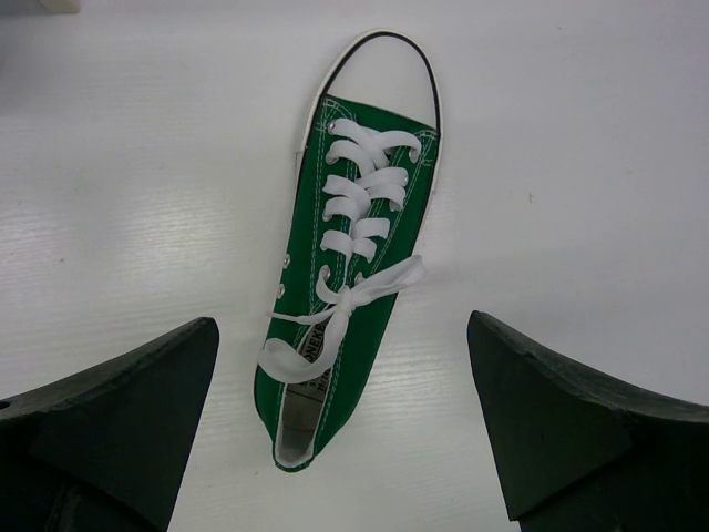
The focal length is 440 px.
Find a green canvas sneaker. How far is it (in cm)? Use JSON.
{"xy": [370, 150], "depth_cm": 24.2}
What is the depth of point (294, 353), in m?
0.211
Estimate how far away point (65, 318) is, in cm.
27.0
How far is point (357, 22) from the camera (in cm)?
29.6
